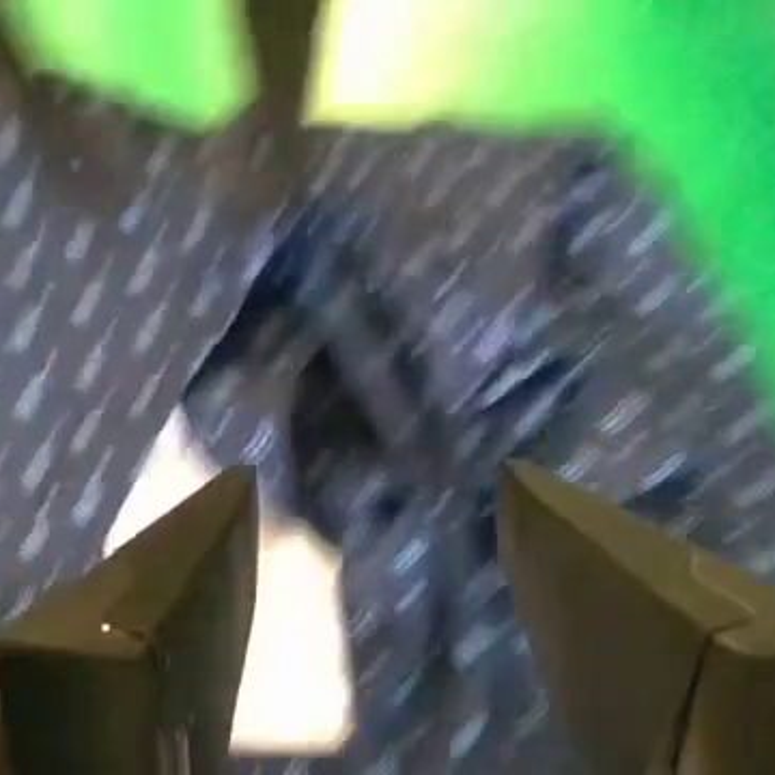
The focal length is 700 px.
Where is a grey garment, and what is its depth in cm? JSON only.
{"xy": [476, 326], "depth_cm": 19.8}
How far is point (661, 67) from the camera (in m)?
0.24
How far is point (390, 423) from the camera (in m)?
0.19
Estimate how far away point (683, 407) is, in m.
0.19
